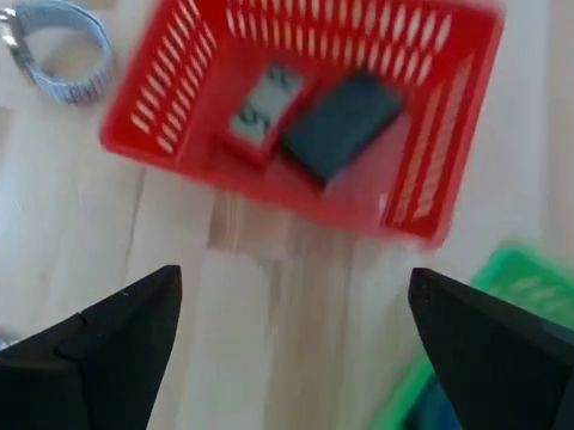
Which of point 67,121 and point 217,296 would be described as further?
point 67,121

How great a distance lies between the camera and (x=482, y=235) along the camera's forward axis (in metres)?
0.210

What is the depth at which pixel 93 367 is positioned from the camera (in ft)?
0.198

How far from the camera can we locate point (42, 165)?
0.744ft

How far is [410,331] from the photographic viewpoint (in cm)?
20.1

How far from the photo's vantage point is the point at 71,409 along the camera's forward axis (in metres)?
0.055

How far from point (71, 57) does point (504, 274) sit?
268 mm

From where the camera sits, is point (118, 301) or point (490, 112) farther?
point (490, 112)

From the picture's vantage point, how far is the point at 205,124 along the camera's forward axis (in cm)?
22.5

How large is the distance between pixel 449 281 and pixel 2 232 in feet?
0.793

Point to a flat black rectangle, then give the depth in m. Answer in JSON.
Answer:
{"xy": [342, 120], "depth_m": 0.207}

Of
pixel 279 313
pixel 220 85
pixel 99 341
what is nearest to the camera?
pixel 99 341

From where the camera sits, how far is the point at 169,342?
3.71 inches

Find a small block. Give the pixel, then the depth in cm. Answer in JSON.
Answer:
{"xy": [266, 109], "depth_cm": 21.3}

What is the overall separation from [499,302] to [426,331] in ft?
0.068

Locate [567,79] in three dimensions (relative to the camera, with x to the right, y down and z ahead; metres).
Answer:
(0.154, -0.075, 0.224)

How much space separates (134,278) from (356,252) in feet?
0.404

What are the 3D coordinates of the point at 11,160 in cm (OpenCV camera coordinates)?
(-17.1, -3.4, 22.8)

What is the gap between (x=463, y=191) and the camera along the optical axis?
0.704 feet
